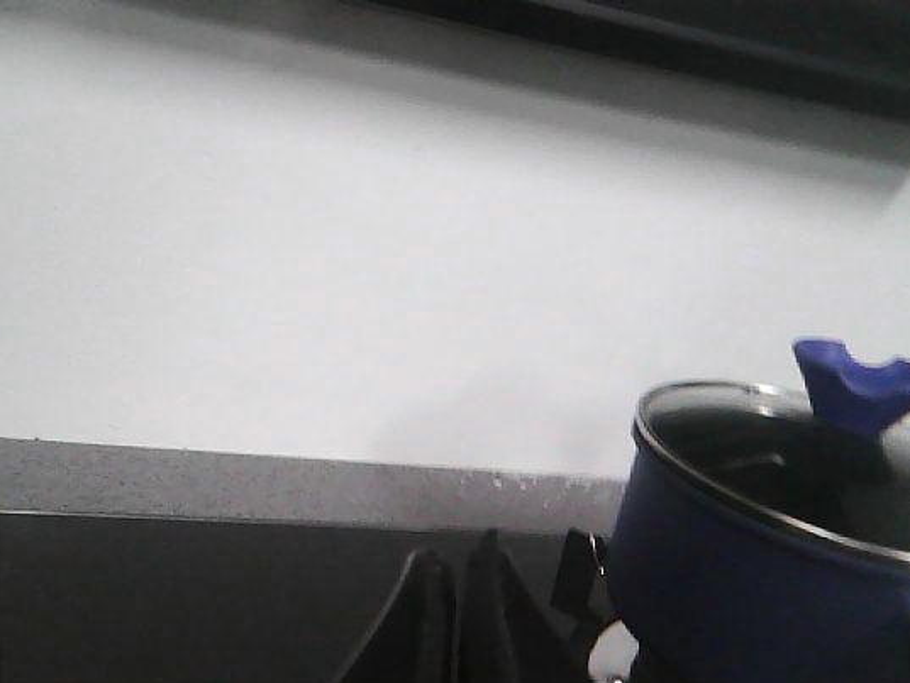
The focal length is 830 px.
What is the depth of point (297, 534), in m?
0.503
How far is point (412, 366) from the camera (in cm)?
58.4
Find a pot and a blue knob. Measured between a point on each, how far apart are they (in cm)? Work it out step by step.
Pot: pixel (805, 555), depth ≈ 28.3 cm
Blue knob: pixel (861, 399), depth ≈ 31.1 cm
Gap in the image plane ≈ 6.1 cm
Depth gap = 31.1 - 28.3 = 2.8 cm
Distance = sqrt(gap in the image plane^2 + depth gap^2) = sqrt(6.1^2 + 2.8^2) = 6.7 cm
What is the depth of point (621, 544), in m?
0.381
